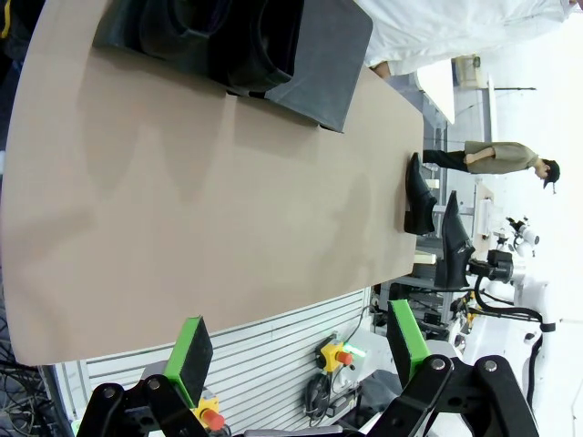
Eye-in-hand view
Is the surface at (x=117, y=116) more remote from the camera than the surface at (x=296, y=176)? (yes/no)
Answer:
No
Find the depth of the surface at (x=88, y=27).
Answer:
30.1 cm
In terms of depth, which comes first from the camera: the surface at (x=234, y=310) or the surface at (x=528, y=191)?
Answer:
The surface at (x=234, y=310)
